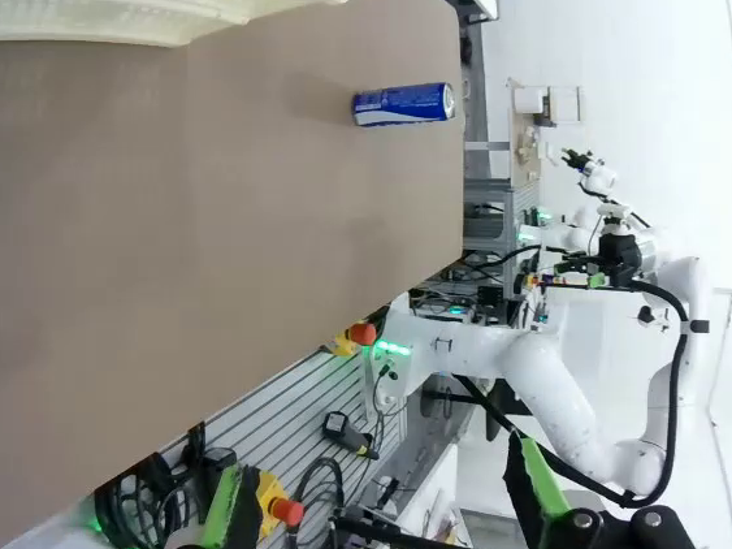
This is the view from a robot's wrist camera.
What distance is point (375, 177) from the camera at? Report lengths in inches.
Roughly 26.9 inches.
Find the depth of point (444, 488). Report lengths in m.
Looks like 1.241 metres.
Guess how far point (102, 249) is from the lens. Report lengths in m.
About 0.315 metres from the camera.
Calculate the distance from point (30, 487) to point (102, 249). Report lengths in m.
That's roughly 0.188 metres.
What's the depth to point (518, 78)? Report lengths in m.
It's 3.804 metres away.
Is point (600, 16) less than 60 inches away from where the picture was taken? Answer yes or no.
No
